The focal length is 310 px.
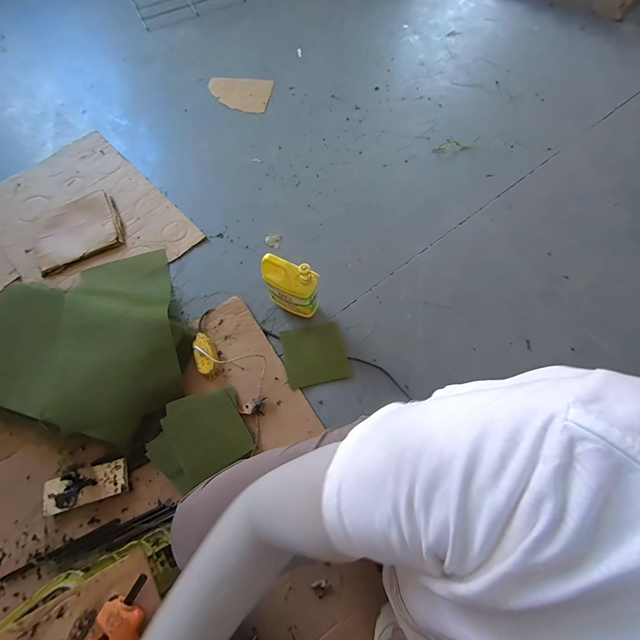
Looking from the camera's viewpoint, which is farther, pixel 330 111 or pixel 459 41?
pixel 459 41

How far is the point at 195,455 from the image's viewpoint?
0.80 m

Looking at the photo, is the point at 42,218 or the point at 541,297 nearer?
the point at 541,297

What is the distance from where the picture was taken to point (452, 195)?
1.13 metres

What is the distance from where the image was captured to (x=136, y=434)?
2.640 ft

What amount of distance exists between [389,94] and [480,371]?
4.034 ft

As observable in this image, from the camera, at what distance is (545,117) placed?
4.086ft

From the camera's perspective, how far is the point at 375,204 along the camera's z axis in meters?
1.14

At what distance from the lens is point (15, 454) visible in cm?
84.4

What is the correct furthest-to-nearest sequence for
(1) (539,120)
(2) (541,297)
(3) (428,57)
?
(3) (428,57) > (1) (539,120) > (2) (541,297)

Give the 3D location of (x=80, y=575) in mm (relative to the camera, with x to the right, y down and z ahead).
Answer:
(-372, 397, 488)

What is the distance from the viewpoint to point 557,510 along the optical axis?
0.415 feet

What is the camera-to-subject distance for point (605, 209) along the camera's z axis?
1089 mm

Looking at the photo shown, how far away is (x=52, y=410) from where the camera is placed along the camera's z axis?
0.75 meters

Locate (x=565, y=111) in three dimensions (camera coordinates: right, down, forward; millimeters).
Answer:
(988, -839, 1264)

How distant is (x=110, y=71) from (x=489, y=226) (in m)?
1.85

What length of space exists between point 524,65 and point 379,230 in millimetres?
1075

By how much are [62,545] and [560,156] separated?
1971 millimetres

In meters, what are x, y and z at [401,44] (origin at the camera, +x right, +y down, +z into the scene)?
(0.394, -1.334, 1.519)

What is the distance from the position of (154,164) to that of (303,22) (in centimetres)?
110.0

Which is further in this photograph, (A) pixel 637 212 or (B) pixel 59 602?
(A) pixel 637 212

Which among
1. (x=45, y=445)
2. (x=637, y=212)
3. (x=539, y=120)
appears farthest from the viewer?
(x=539, y=120)

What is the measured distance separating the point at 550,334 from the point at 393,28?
167.9cm
